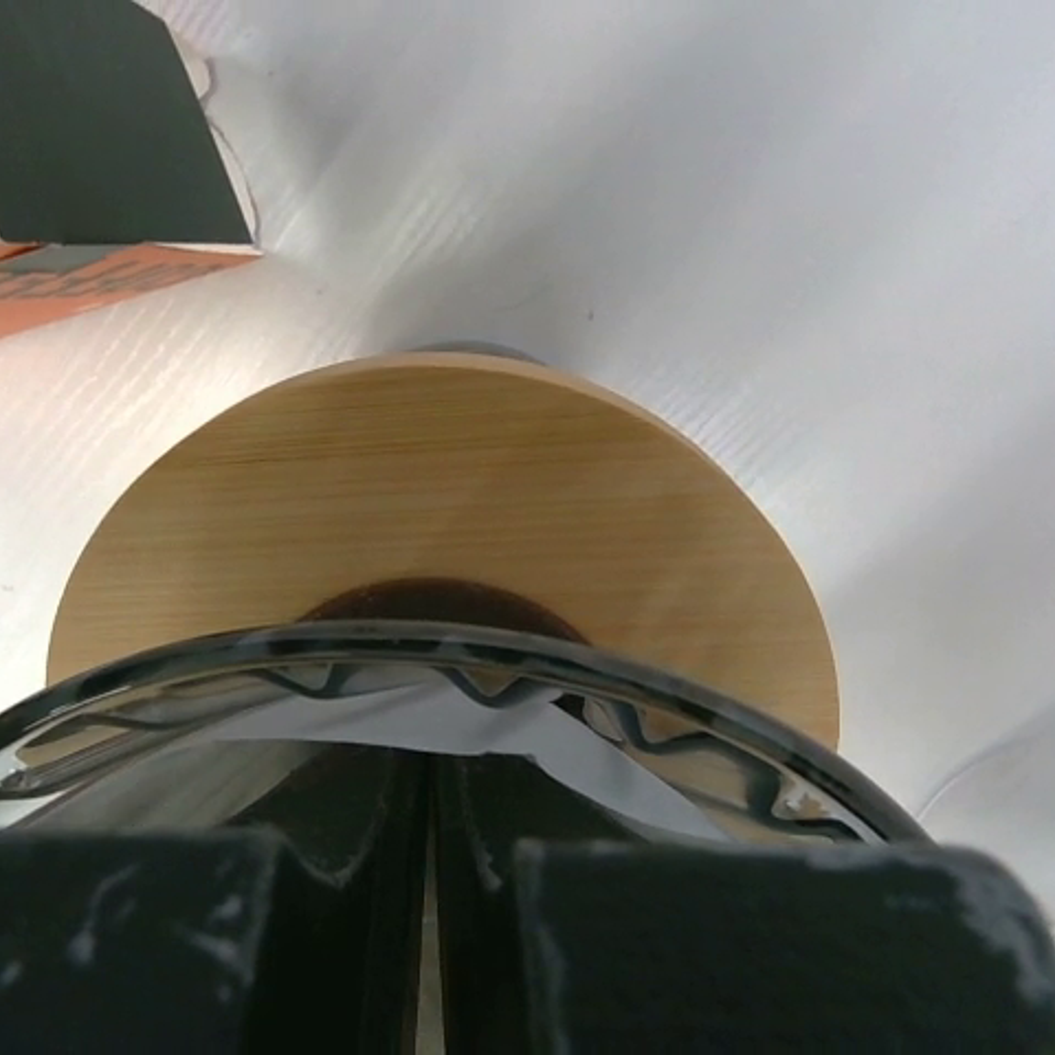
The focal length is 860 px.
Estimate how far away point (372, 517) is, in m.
0.116
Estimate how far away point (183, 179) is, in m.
0.178
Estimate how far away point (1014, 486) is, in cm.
25.1
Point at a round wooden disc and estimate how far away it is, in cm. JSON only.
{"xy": [508, 473], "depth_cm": 11.3}
